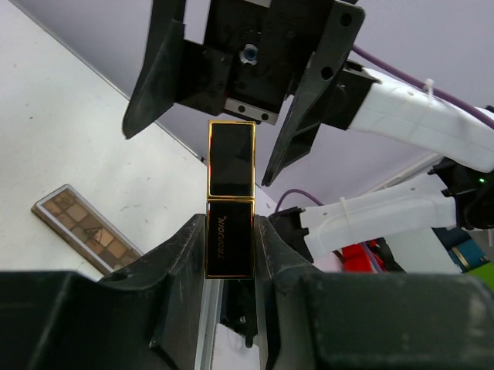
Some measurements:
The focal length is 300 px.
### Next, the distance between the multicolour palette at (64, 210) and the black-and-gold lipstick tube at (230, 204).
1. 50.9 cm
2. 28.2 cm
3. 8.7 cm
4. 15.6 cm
2

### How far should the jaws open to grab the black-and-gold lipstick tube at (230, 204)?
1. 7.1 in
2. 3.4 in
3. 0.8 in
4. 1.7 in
3

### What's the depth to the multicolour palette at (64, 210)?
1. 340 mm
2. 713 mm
1

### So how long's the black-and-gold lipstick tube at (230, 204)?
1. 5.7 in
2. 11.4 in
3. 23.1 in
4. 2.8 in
4

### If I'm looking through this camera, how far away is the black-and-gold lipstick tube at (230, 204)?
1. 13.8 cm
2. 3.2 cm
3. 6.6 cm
1

